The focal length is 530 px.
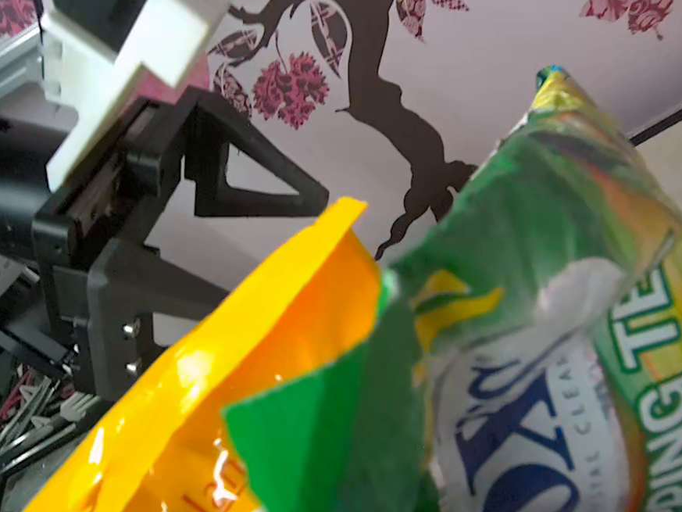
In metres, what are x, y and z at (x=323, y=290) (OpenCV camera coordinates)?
(-0.002, 0.005, 0.082)

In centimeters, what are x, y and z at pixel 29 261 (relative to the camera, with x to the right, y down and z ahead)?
(-13.6, 0.3, 23.9)

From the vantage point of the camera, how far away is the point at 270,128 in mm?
625

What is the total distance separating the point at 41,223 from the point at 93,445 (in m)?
0.12

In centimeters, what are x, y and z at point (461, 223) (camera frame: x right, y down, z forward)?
(1.9, -0.5, 8.2)

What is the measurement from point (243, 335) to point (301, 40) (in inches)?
21.12

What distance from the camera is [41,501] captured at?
10.4 centimetres

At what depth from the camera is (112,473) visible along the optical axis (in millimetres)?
93

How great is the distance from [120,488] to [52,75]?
0.519 ft

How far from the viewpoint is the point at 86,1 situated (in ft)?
0.57

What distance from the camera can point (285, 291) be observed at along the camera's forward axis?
0.09 m

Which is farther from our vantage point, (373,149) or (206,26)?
(373,149)

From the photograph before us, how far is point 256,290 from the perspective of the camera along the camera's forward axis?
9.1cm

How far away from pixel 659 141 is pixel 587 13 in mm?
183

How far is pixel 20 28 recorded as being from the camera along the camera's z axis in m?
0.50

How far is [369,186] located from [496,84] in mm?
202

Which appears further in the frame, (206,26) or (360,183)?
(360,183)

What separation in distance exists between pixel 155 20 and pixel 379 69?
1.538ft

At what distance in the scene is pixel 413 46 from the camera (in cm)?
60.4

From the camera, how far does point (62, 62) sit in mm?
189
